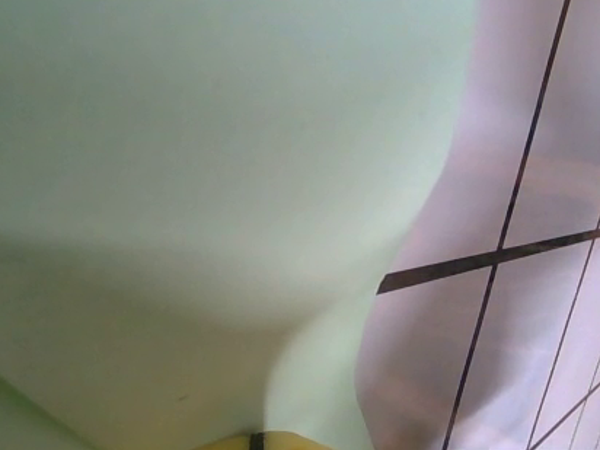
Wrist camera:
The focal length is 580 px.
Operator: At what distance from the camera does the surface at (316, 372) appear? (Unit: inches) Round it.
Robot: around 4 inches
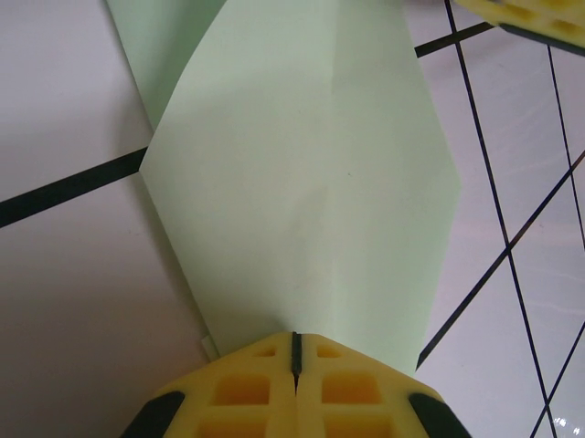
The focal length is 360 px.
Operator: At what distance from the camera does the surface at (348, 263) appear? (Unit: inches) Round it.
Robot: around 4 inches
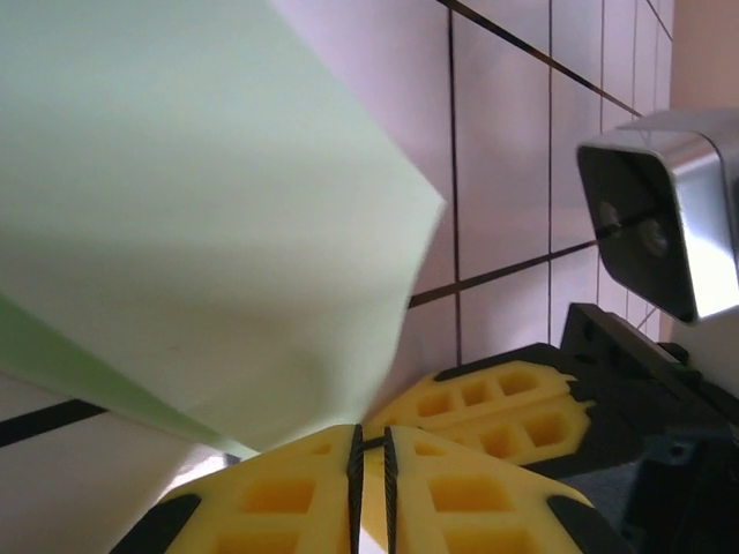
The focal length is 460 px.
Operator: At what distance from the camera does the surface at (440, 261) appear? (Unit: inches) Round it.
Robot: around 6 inches
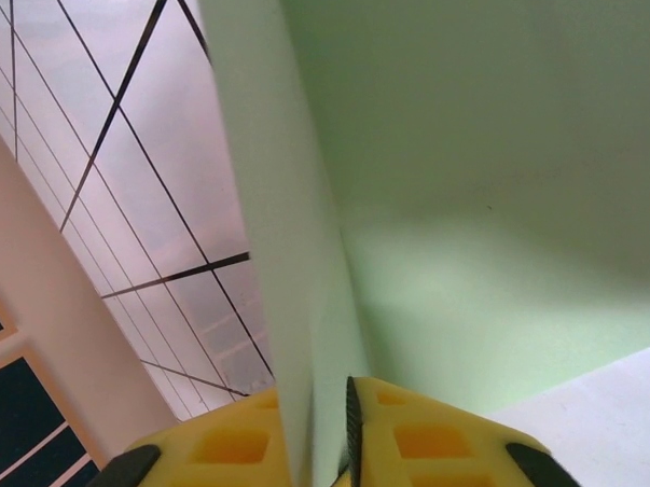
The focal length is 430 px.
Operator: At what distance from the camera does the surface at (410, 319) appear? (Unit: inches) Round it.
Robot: around 5 inches
